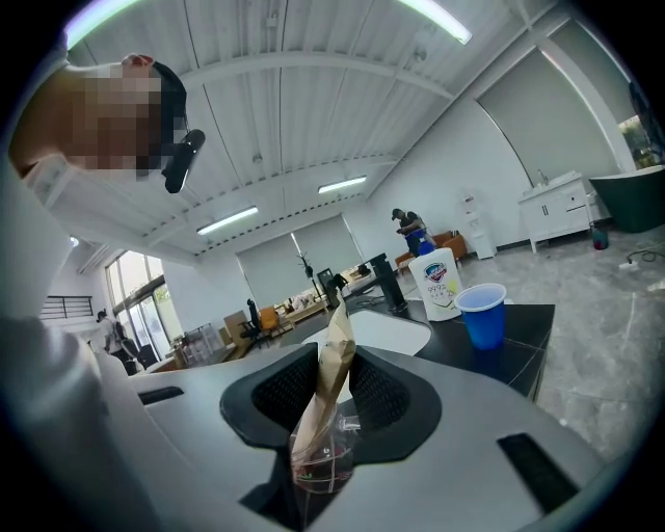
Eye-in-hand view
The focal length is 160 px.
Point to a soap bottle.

(435, 284)

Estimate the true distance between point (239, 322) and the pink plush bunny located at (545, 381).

I can't spot any pink plush bunny.

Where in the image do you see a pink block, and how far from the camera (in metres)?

I'd need a view that shows the pink block, and this one doesn't.

